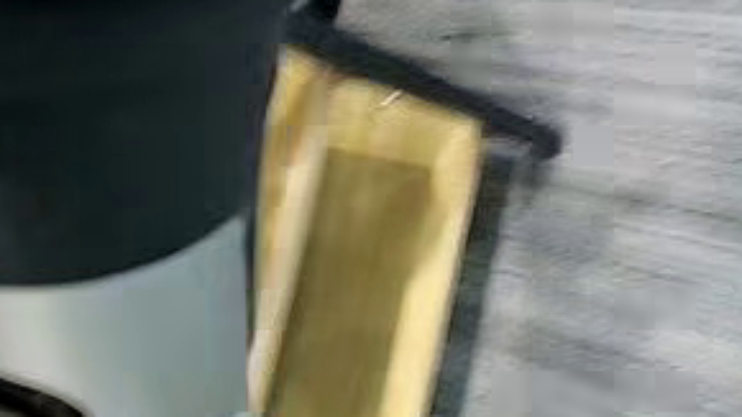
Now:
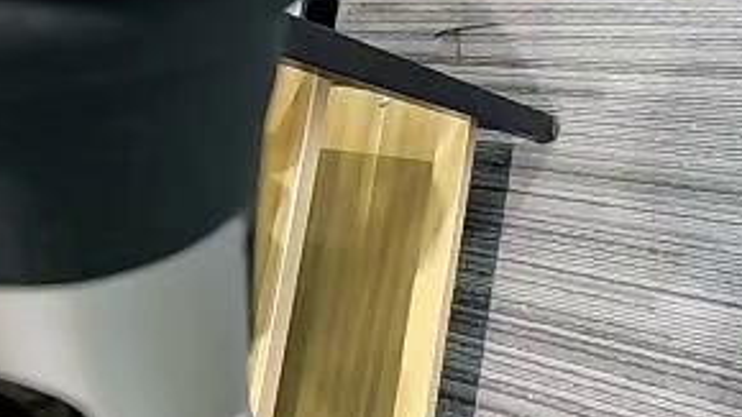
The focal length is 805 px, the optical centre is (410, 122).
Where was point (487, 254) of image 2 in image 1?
[484, 265]
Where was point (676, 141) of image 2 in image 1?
[686, 164]
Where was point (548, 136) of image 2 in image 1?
[552, 151]
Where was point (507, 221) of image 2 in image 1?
[507, 233]
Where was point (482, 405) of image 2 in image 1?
out of view
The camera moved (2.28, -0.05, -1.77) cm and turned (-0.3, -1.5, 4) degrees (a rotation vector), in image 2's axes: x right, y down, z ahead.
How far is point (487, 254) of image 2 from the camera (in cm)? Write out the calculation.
In image 1: (484, 265)
Lens distortion: small
Corrected for the turn = (484, 265) rotated by (0.3, 1.5, -4) degrees = (515, 255)
Parallax in x = 515 − 487 = 28 px
Pixels from centre = 515 − 410 = 105 px
Depth = (focal length × move right − pixels from centre × move ahead) / parallax = (805 × 2.28 − 105 × (-1.77)) / 28 = (1835.4 − (-185.85)) / 28 = 2021.25 / 28 = 72.2 cm
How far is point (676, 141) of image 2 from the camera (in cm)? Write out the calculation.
In image 1: (686, 164)
Lens distortion: small
Corrected for the turn = (686, 164) rotated by (0.3, 1.5, -4) degrees = (712, 140)
Parallax in x = 712 − 676 = 36 px
Pixels from centre = 712 − 410 = 302 px
Depth = (focal length × move right − pixels from centre × move ahead) / parallax = (805 × 2.28 − 302 × (-1.77)) / 36 = (1835.4 − (-534.54)) / 36 = 2369.94 / 36 = 65.8 cm
